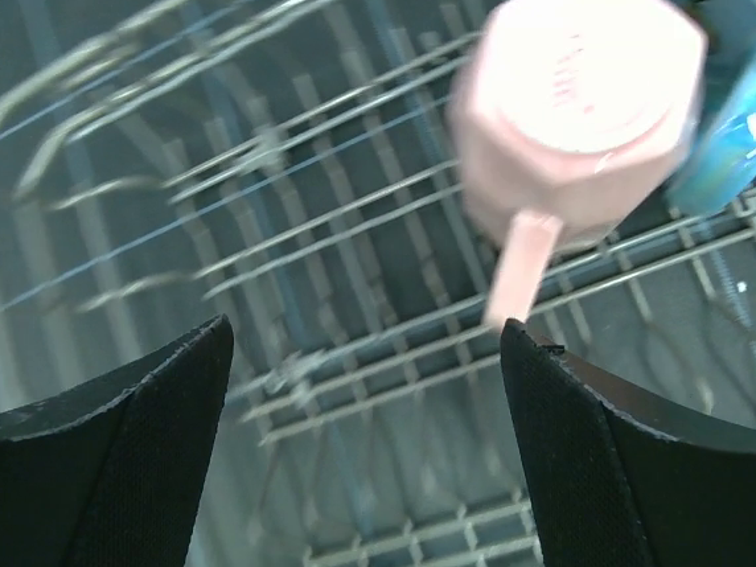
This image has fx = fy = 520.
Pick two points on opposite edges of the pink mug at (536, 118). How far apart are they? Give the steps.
Actual size ≈ 6.6 cm
Edges: (473, 55), (630, 212)
Size in the image = √((630 - 473)² + (212 - 55)²) = 222 px
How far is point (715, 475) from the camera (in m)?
0.06
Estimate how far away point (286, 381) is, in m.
0.28
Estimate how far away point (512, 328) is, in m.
0.14
